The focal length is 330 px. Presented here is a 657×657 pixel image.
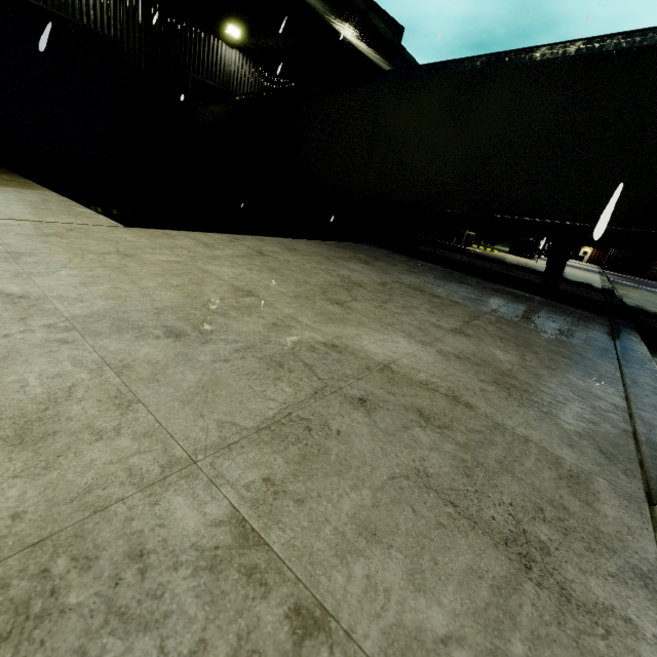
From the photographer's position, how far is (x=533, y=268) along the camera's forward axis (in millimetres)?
13031

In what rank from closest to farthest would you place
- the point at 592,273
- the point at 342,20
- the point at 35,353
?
the point at 35,353 < the point at 342,20 < the point at 592,273

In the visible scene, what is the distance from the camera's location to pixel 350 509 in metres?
1.00

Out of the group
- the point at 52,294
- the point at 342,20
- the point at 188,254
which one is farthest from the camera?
the point at 342,20

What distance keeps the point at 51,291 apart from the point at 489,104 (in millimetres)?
7405

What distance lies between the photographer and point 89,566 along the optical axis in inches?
28.7

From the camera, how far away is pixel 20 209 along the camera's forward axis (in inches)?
143

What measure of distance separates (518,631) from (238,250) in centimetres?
408

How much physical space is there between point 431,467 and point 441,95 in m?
7.71

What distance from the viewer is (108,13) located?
923 cm

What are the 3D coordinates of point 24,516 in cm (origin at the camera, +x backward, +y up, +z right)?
(-79, -45, -73)

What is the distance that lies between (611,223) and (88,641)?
7300 mm

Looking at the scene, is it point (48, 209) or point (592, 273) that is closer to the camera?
point (48, 209)

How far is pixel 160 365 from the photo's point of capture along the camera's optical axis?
1487 millimetres

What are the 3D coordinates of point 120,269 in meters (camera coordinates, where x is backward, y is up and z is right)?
(-2.56, 0.46, -1.62)

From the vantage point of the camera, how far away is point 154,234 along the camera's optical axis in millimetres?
3975

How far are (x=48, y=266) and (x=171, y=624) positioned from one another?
8.33ft

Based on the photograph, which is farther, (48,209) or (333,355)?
(48,209)

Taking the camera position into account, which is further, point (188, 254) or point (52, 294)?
point (188, 254)

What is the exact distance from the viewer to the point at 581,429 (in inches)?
70.1

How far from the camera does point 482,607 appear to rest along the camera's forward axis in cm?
83

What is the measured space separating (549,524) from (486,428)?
50 centimetres

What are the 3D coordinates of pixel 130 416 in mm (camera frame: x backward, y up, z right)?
(-1166, -312, -701)
